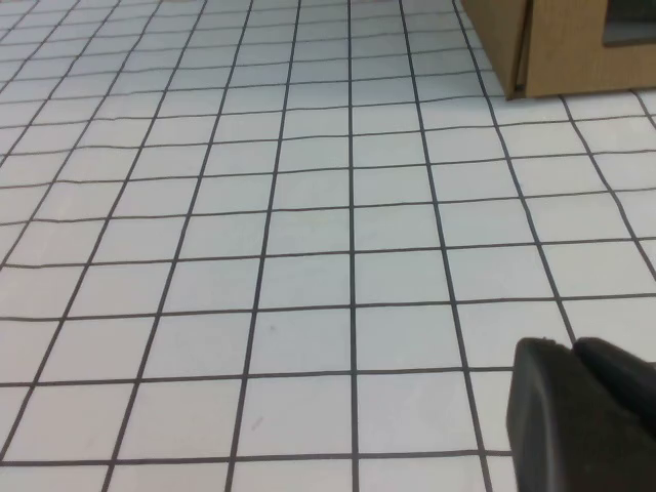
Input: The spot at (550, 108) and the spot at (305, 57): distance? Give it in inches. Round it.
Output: Approx. 8 inches.
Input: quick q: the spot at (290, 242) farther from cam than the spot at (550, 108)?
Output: No.
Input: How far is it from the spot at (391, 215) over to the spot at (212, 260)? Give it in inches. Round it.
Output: Approx. 4 inches.
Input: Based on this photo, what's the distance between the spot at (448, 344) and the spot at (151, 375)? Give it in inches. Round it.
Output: Approx. 5 inches.
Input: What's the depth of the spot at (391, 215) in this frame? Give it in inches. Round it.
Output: Approx. 14 inches.
